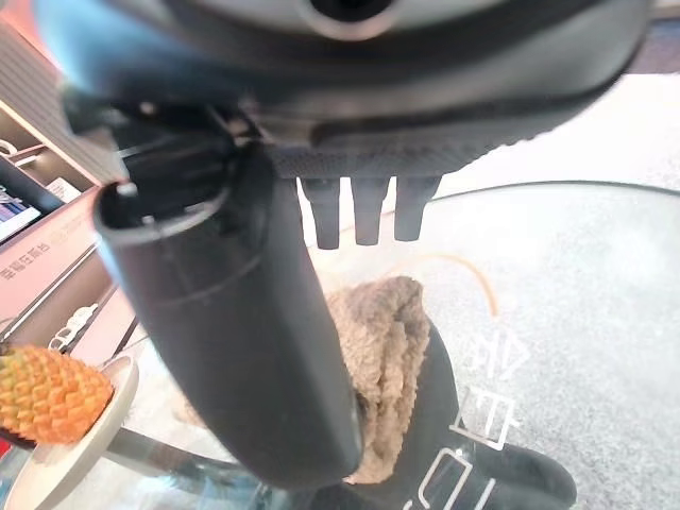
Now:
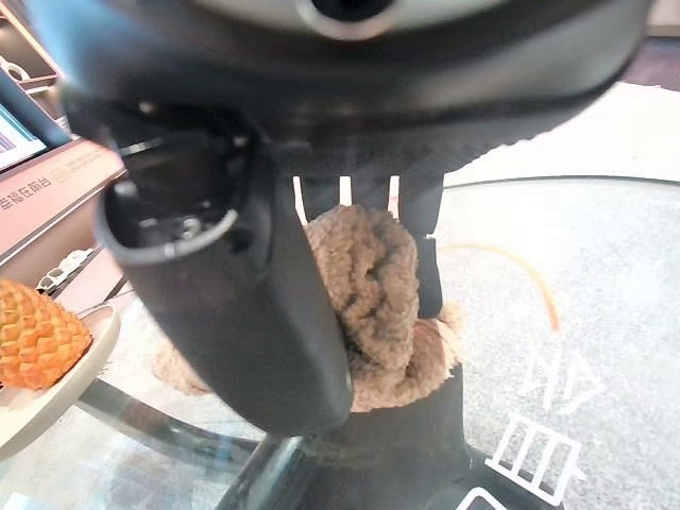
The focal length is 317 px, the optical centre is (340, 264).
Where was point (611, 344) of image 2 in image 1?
[534, 320]
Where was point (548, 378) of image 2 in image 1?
[490, 355]
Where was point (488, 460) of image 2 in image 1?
[450, 425]
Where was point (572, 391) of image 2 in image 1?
[508, 361]
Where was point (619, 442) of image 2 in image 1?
[541, 394]
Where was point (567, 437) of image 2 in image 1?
[506, 397]
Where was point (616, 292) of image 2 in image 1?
[537, 279]
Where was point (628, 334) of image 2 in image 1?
[545, 310]
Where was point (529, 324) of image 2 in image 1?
[477, 314]
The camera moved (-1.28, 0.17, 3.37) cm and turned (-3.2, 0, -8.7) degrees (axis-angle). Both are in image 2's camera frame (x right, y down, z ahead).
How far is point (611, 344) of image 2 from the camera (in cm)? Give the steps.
In image 1: (534, 320)
Lens distortion: small
Without the rotation = (534, 320) rotated by (3.2, 0, 8.7) degrees = (523, 330)
Disparity in x = 523 - 611 = -88 px
Pixels from centre = 523 - 340 = 183 px
Depth = (focal length · move right - pixels from centre · move ahead) / disparity = (317 · (-1.28) - 183 · 3.37) / (-88) = (-405.76 - 616.71) / (-88) = -1022.47 / (-88) = 11.6 cm
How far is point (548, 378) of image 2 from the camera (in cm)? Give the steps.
In image 1: (490, 355)
Lens distortion: small
Without the rotation = (490, 355) rotated by (3.2, 0, 8.7) degrees = (474, 357)
Disparity in x = 474 - 548 = -74 px
Pixels from centre = 474 - 340 = 134 px
Depth = (focal length · move right - pixels from centre · move ahead) / disparity = (317 · (-1.28) - 134 · 3.37) / (-74) = (-405.76 - 451.58) / (-74) = -857.34 / (-74) = 11.6 cm
